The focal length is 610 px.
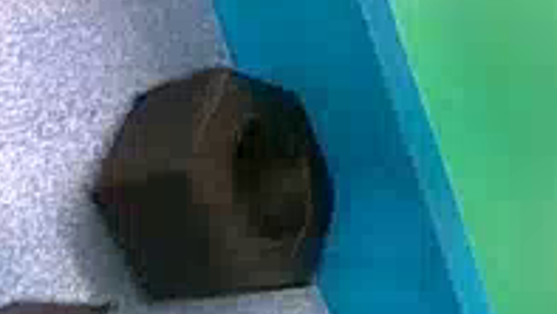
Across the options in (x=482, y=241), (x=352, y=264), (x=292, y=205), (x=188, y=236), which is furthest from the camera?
(x=482, y=241)

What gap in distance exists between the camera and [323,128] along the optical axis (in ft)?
0.955

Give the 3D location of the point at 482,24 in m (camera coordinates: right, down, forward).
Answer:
(0.157, -0.103, 0.450)

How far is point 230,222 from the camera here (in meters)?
0.243

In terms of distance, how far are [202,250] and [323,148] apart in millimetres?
80

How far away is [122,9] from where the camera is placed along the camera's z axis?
286mm

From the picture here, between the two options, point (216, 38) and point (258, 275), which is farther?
point (216, 38)

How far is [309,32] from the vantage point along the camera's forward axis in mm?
280

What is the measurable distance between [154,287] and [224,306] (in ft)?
0.145

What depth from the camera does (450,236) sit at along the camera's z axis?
0.878 feet

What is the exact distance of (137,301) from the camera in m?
0.279

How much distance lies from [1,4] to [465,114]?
29.9 cm

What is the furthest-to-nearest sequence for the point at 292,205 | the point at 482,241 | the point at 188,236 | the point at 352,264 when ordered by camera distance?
the point at 482,241
the point at 352,264
the point at 292,205
the point at 188,236

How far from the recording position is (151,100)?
272mm

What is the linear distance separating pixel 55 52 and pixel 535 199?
14.65 inches

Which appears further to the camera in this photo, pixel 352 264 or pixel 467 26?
pixel 467 26

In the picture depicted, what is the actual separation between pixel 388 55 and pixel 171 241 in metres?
0.119

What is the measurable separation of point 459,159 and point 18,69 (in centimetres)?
28.5

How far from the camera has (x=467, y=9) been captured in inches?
17.40

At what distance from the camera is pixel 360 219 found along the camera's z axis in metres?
0.293

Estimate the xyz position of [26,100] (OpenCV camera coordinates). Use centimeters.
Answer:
(-9.7, -2.3, 26.1)

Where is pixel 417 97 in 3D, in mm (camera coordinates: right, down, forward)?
(63, -27, 270)
